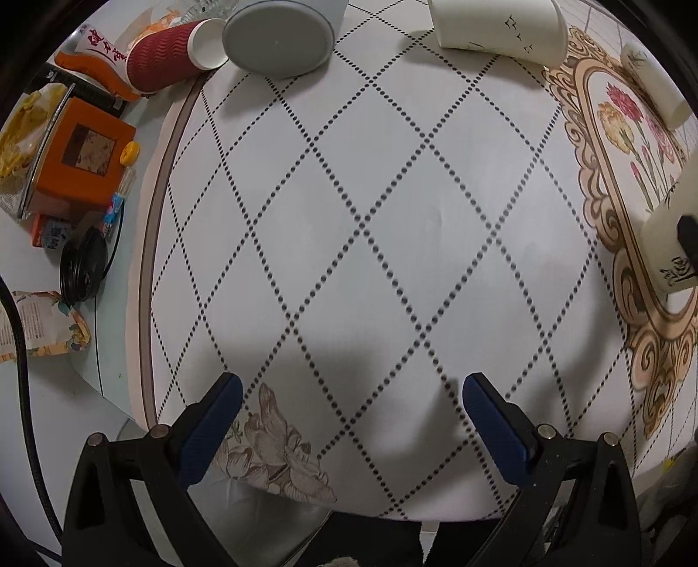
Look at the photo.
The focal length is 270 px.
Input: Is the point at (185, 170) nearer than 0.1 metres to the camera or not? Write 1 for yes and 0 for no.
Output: 0
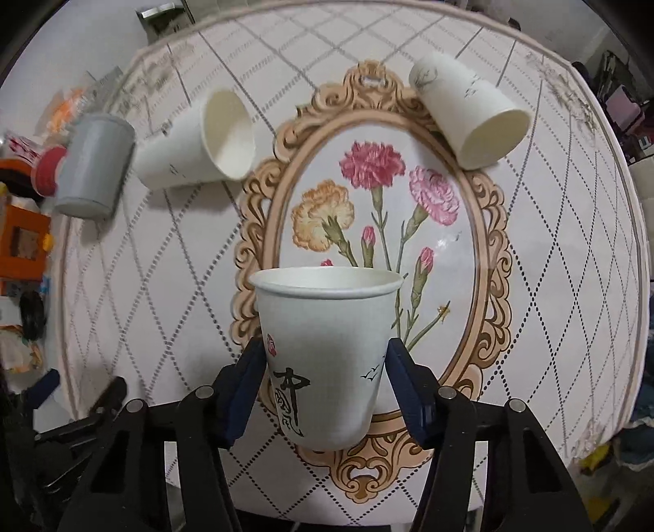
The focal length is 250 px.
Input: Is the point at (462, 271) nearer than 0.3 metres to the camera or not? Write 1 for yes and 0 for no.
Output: 1
